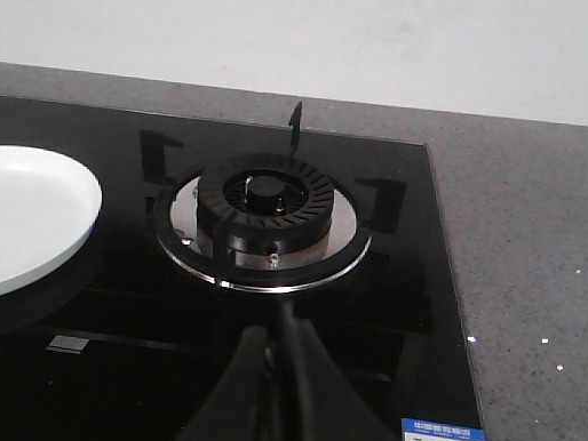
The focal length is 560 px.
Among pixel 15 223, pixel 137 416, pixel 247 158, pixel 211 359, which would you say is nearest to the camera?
pixel 137 416

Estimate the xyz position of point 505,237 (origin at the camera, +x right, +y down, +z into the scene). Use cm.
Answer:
(17.9, 1.4, 49.1)

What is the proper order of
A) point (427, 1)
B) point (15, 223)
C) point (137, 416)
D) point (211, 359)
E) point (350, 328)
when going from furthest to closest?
1. point (427, 1)
2. point (15, 223)
3. point (350, 328)
4. point (211, 359)
5. point (137, 416)

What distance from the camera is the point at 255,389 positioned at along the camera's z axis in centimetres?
9.6

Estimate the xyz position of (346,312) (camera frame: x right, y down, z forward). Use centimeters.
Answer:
(3.6, 6.3, 39.0)

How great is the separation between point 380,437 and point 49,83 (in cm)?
68.2

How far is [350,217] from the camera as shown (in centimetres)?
46.5

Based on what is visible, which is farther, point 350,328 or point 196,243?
point 196,243

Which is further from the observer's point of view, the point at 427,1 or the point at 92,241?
the point at 427,1

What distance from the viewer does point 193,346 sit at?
0.354 meters

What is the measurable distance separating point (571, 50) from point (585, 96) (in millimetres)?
62

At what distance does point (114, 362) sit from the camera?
1.110 ft

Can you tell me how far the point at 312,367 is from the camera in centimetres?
10.1

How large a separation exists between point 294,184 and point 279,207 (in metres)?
0.040

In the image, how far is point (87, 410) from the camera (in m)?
0.311

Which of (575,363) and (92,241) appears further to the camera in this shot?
(92,241)

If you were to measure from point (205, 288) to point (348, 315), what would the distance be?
0.334 ft

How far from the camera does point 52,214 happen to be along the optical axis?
432 millimetres

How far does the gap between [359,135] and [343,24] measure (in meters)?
0.131

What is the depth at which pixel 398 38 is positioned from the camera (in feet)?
2.123

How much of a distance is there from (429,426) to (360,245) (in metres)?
0.149

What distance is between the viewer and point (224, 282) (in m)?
0.398

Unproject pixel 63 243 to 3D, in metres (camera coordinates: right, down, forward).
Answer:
(-0.169, 0.017, 0.409)
